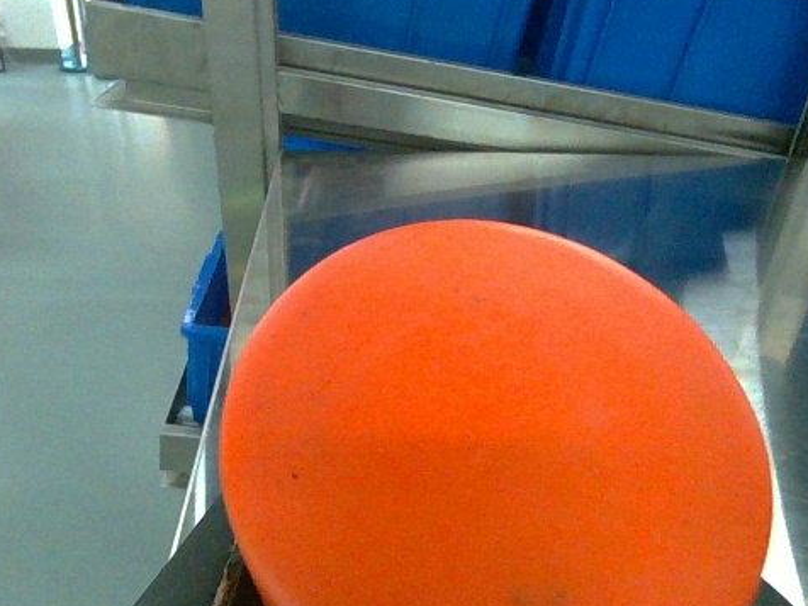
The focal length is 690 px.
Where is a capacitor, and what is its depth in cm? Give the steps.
Pixel: (499, 469)
Endpoints: (221, 470), (768, 470)
Size in pixels = 768 - 221 = 547 px
Actual size ≈ 5.0 cm
Depth = focal length × actual size / size in pixels = 690 × 5.0 / 547 = 6.3 cm
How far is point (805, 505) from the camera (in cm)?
28.8
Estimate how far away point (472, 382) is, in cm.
6.5
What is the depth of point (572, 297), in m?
0.064
